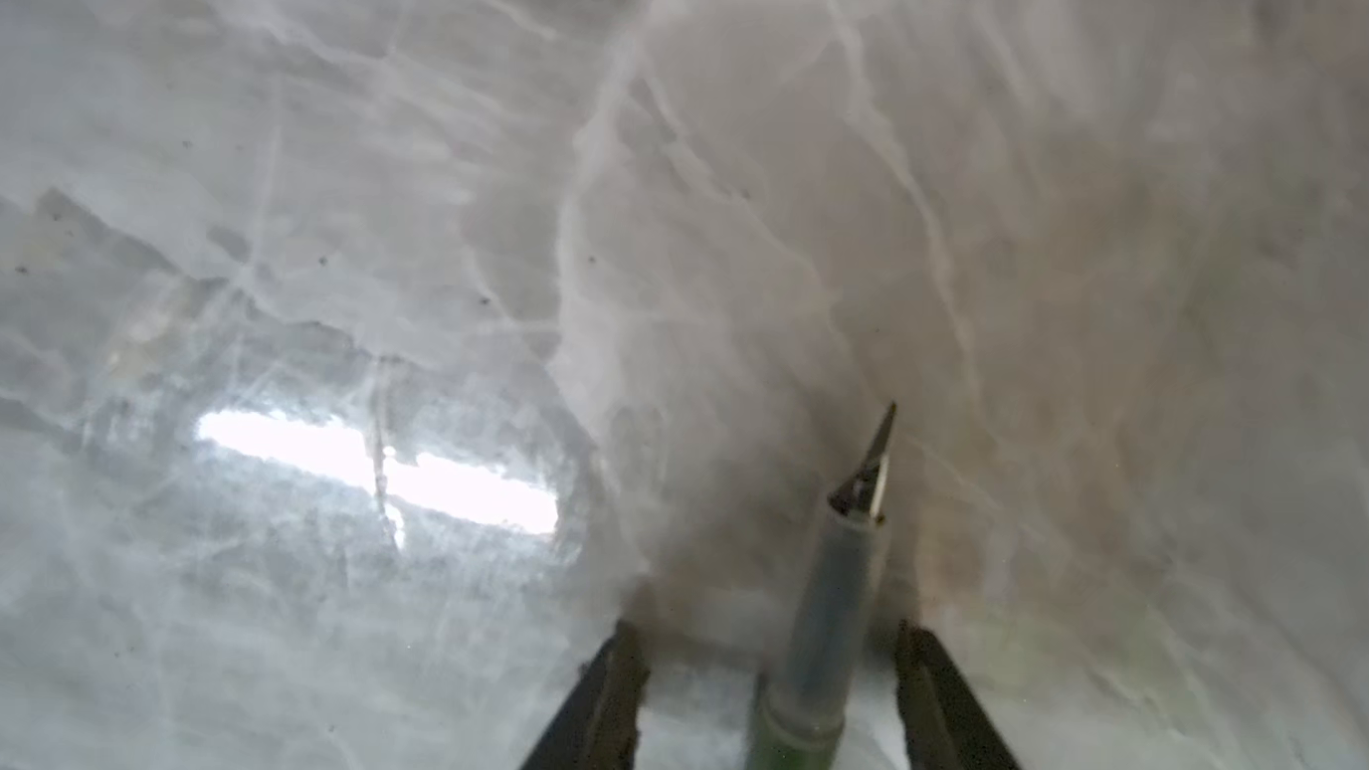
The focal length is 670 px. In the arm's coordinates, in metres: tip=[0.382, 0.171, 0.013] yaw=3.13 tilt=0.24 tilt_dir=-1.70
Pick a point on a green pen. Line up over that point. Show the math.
Green pen: at (796, 688)
Spot straight below the gripper: (754, 673)
Error right in the picture ≈ 0.006 m
Error up in the picture ≈ 0.001 m
Picture right, in the arm's axes = (cos(yaw), sin(yaw)) = (cos(3.13), sin(3.13)) = (-1.000, 0.012)
Picture up, in the arm's axes = (-sin(yaw), cos(yaw)) = (-0.012, -1.000)
Move = error right × picture right + error up × picture up = 0.006 × (-1.000, 0.012) + 0.001 × (-0.012, -1.000) = (-0.006, -0.001) m
Goal = tip + move = (0.382, 0.171) + (-0.006, -0.001) = (0.376, 0.170) m
Distance to move = √((-0.006)² + (-0.001)²) = 0.006 m
Already lined up (within 0.02 m)? 0.006 < 0.02, so yes
